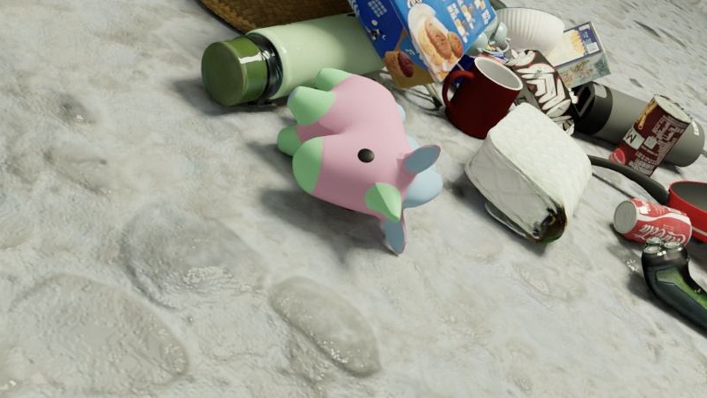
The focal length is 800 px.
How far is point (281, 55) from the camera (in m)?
0.84
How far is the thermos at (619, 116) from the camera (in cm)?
129.0
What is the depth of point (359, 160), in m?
0.73
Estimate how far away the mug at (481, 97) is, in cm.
105.1
